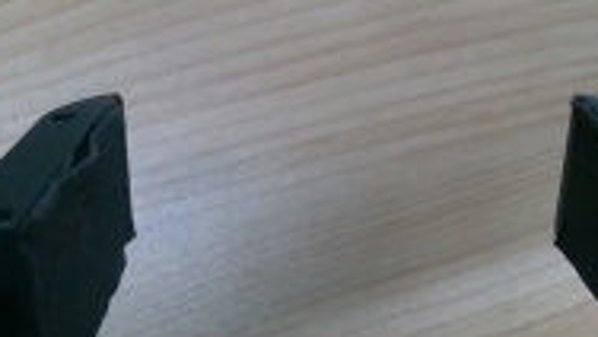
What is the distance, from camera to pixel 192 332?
0.437 feet

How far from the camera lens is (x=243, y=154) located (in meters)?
0.151

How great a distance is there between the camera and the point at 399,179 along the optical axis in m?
0.152

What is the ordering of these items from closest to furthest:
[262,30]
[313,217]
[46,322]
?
[46,322]
[313,217]
[262,30]

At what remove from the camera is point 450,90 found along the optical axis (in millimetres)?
163

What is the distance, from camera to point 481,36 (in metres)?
0.171

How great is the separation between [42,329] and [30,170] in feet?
0.059

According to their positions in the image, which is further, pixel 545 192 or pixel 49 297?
pixel 545 192

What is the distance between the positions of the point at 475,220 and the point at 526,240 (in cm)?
1.1

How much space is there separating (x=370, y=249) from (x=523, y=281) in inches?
1.23

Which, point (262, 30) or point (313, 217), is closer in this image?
point (313, 217)

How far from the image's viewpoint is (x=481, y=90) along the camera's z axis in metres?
0.164

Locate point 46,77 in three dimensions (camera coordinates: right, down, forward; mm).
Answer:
(-58, -21, 156)

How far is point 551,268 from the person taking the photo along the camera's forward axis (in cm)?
14.5

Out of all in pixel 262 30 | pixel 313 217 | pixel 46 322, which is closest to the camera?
pixel 46 322

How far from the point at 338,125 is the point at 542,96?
5.0cm

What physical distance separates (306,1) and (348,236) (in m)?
0.063

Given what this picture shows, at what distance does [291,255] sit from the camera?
142 millimetres

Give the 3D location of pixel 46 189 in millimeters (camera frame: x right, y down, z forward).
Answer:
(-28, 2, 75)

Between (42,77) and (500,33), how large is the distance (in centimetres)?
11.2

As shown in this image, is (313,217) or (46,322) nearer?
(46,322)

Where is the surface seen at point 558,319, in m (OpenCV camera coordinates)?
(0.051, 0.029, 0.140)

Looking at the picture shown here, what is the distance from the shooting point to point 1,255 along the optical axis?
0.068 meters
